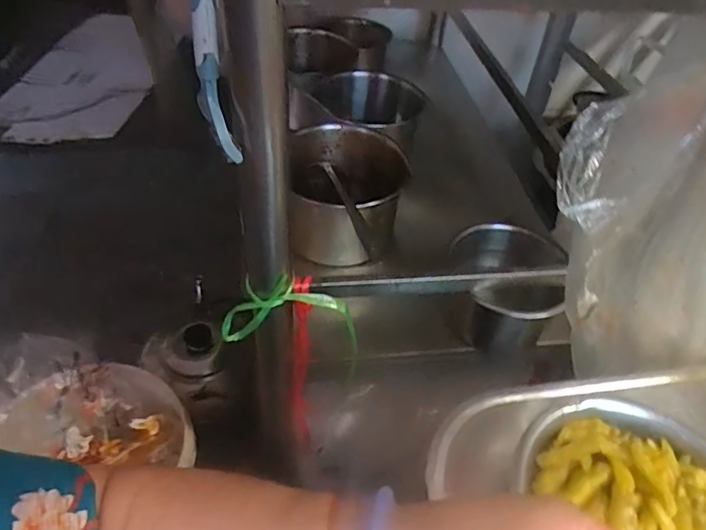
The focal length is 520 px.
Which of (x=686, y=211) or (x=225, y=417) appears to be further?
(x=225, y=417)

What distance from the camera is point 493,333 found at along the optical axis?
1.880 ft

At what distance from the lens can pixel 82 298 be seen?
4.430ft

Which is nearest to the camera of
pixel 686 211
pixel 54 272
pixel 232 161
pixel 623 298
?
pixel 232 161

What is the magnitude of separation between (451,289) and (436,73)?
2.825 feet

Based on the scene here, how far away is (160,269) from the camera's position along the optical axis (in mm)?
1324

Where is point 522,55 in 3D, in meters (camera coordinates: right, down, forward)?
(0.401, -0.497, 1.238)

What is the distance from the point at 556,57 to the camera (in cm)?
102.3

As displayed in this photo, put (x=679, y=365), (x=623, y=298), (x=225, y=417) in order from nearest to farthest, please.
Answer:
(x=623, y=298) < (x=679, y=365) < (x=225, y=417)

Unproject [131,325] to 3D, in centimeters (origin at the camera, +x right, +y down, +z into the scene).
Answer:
(-56.6, 15.5, 135.0)

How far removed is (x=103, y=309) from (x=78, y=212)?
0.947 ft

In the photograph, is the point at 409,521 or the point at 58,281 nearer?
the point at 409,521

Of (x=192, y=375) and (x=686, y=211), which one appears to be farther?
(x=192, y=375)

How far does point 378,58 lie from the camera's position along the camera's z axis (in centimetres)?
93.2

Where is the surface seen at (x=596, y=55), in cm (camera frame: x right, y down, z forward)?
(55.7, -47.9, 119.4)

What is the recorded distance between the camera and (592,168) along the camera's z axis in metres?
0.383

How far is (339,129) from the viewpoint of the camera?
675 millimetres

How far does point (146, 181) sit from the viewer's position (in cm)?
136.5

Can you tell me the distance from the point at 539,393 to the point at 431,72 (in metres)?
0.925

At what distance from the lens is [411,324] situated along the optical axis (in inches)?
24.75

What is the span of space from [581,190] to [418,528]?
0.261 m

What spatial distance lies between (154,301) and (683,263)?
47.25 inches

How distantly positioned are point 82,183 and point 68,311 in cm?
35.2
